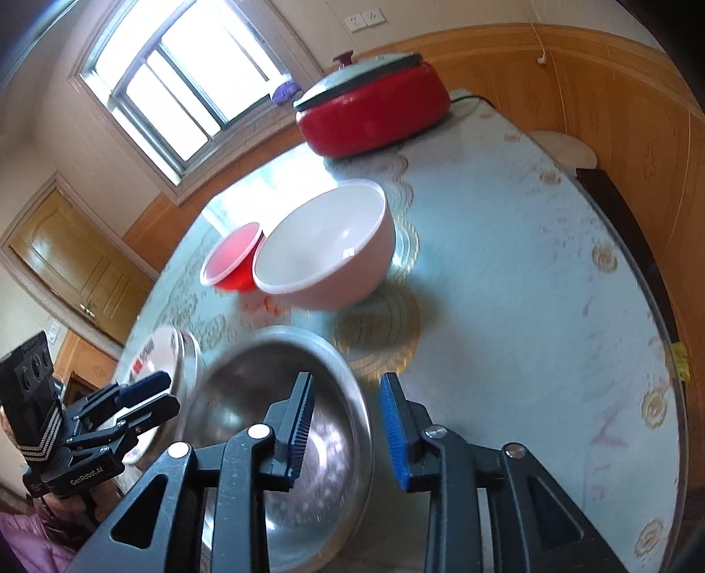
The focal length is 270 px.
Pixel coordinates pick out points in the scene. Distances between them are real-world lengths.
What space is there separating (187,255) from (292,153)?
0.423 metres

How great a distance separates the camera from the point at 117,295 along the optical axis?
196.7cm

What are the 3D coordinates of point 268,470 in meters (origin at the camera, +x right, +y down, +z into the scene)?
(-0.023, 0.048, 0.067)

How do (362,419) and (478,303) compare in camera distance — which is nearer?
(362,419)

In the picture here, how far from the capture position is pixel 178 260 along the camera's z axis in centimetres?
67.3

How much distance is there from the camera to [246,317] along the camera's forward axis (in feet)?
1.065

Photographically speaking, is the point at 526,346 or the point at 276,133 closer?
the point at 526,346

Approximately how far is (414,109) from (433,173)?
16.0 cm

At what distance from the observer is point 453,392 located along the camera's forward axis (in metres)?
0.161

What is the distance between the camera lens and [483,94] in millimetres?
860

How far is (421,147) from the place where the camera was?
371 mm

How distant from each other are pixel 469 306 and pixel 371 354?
0.277 feet

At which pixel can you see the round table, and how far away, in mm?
[528,309], 163 mm

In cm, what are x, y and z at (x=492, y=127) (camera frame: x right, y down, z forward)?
(23.6, -29.4, 32.0)

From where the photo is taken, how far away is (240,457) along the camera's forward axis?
66 mm

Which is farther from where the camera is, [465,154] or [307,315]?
[465,154]

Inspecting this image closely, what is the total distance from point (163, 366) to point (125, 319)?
2.546m

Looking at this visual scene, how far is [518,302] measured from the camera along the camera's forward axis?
170 mm
